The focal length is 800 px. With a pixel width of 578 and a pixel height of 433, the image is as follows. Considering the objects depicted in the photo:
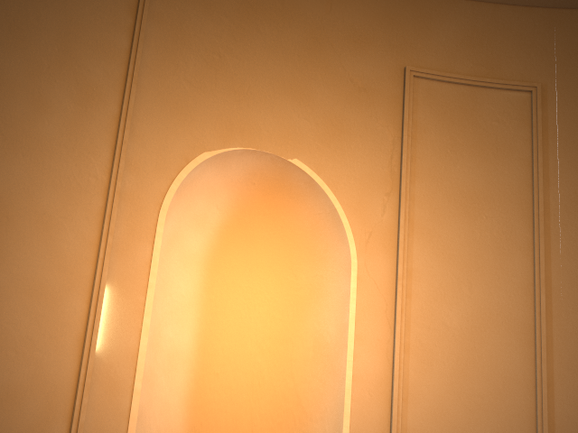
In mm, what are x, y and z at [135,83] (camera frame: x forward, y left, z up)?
(3470, 656, 563)

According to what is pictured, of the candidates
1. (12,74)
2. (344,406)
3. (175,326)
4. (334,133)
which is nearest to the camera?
(12,74)

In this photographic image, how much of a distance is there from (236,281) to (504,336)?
4.27 feet

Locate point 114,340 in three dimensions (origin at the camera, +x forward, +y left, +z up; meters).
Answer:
(3.08, 0.68, -0.48)

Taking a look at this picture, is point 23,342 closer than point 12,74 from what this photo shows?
Yes

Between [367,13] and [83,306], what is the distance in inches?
85.7

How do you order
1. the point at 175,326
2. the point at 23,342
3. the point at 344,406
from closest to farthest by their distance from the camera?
the point at 23,342
the point at 344,406
the point at 175,326

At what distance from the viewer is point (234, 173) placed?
12.6ft

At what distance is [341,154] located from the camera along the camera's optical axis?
3.89 meters

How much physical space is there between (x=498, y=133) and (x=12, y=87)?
7.67 feet

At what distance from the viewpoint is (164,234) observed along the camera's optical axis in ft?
11.9

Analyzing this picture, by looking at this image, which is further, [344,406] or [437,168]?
[437,168]

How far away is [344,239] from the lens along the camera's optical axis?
12.3 feet

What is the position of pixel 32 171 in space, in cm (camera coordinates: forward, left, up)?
(307, 98, 17)

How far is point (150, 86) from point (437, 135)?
1.45 m

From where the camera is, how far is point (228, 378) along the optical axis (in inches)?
148

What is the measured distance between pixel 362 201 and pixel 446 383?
934 millimetres

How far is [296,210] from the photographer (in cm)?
394

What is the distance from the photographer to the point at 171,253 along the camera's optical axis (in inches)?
146

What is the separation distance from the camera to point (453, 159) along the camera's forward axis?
4027mm

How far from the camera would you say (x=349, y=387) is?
346 cm

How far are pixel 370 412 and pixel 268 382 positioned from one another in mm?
553
